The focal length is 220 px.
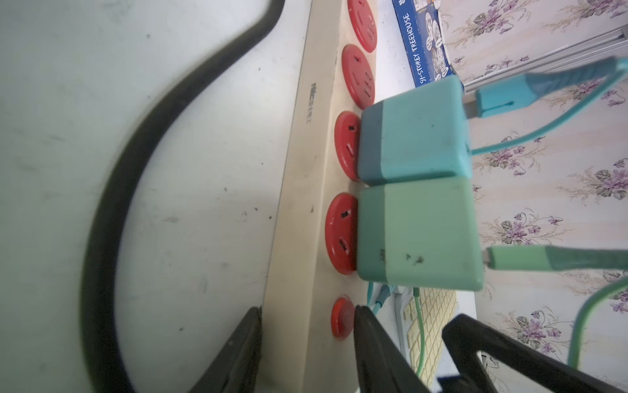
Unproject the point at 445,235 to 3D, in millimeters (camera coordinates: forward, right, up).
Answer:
(86, 53, -15)

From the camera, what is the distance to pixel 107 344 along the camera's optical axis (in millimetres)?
63

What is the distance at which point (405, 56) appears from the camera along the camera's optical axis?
0.330 metres

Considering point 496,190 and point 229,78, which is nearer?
point 229,78

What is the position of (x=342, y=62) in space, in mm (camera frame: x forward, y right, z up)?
(126, 18, 70)

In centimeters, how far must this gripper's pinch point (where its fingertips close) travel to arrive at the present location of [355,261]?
3.2

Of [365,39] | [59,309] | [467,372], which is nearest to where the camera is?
[59,309]

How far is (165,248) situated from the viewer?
7.5cm

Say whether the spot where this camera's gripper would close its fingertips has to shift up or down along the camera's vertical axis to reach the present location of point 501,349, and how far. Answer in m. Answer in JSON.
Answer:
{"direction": "down", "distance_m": 0.018}

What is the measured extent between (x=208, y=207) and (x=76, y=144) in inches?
1.59

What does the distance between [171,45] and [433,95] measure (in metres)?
0.109

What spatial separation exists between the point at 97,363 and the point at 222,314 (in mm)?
36

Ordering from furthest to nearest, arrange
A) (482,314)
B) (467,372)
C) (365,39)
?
(482,314)
(365,39)
(467,372)

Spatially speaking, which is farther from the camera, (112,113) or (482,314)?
(482,314)

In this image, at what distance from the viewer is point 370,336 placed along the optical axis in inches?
2.97

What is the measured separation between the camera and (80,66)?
0.212 feet

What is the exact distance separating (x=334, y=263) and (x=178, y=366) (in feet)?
0.215

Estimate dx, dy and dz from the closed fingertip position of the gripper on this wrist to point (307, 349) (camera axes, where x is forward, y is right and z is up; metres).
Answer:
(-0.013, -0.001, -0.004)

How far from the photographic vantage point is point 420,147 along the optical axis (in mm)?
96

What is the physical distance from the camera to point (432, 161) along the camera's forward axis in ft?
0.300

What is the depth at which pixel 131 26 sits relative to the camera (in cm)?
7.5

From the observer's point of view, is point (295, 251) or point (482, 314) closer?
point (295, 251)

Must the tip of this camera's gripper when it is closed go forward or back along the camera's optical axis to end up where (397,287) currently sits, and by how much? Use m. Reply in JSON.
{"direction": "forward", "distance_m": 0.112}

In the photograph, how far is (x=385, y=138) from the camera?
0.350 ft

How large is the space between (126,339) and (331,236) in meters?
0.075

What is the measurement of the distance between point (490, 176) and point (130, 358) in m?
0.849

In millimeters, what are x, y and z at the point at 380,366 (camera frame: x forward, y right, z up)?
(66, 21, -49)
